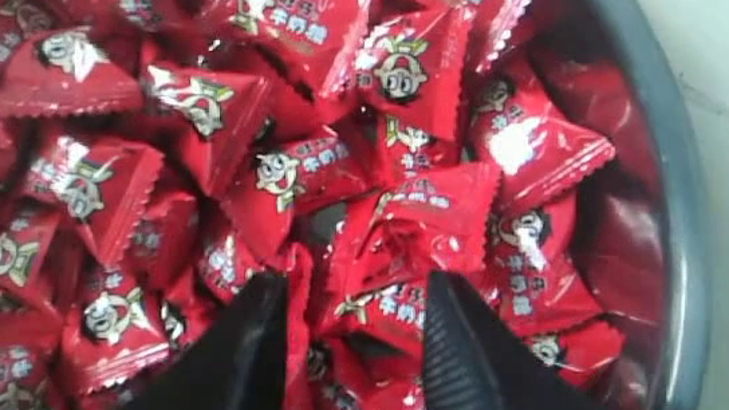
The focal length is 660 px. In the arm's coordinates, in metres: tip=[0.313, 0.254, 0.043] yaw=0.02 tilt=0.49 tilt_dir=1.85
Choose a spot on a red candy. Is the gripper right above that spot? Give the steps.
Red candy: at (542, 150)
Spot straight below the gripper: (372, 299)
Gap right in the image ≈ 0.039 m
Gap up in the image ≈ 0.034 m
Image right, in the arm's axes = (cos(yaw), sin(yaw)) = (cos(0.02), sin(0.02)) = (1.000, 0.020)
Image up, in the arm's axes = (-sin(yaw), cos(yaw)) = (-0.020, 1.000)
Move = gap right · image right + gap up · image up = 0.039 · (1.000, 0.020) + 0.034 · (-0.020, 1.000) = (0.038, 0.035) m
Goal = tip + move = (0.313, 0.254) + (0.038, 0.035) = (0.351, 0.289) m
Distance to move = √(0.038² + 0.035²) = 0.052 m
Lined up (within 0.02 m)? 0.052 ≥ 0.02, so no
